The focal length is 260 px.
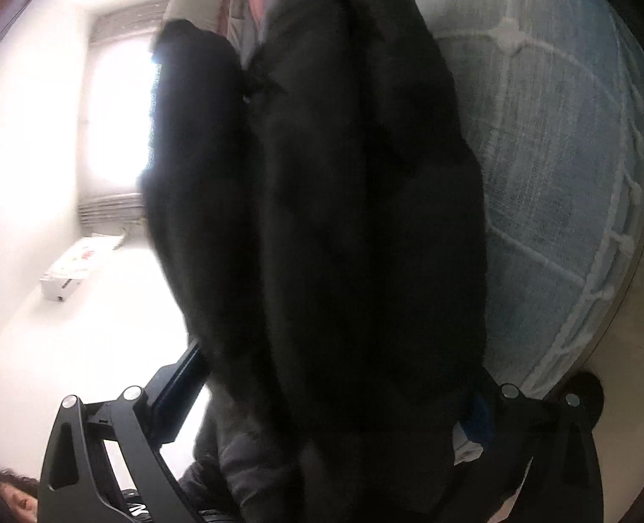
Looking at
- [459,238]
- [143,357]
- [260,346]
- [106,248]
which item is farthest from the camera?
[106,248]

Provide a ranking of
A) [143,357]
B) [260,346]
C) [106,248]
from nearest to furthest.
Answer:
[260,346] → [143,357] → [106,248]

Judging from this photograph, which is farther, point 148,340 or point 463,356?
point 148,340

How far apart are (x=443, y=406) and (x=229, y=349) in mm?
75

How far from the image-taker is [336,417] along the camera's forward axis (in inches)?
2.99

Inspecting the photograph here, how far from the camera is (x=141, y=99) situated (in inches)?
67.12

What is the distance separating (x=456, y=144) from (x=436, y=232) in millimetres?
25

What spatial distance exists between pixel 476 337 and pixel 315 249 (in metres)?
0.054

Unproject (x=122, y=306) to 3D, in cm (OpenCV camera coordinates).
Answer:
(-136.9, 30.7, 138.8)

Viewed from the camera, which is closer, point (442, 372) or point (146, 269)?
point (442, 372)

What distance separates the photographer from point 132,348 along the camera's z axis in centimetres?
112.8

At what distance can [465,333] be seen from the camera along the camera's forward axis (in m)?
0.065

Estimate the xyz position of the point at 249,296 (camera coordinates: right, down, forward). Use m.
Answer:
(-0.024, 0.011, 0.083)

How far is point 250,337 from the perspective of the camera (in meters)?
0.084

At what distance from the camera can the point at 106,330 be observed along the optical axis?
1153 millimetres

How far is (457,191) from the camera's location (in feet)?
0.194

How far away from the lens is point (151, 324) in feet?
4.439

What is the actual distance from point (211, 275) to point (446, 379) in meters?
0.081

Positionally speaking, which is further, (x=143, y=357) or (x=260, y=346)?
(x=143, y=357)

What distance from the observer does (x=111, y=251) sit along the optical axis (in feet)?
5.982

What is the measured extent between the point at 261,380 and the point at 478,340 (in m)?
0.074

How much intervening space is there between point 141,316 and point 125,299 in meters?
0.256

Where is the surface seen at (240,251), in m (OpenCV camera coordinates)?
(-0.026, -0.003, 0.080)
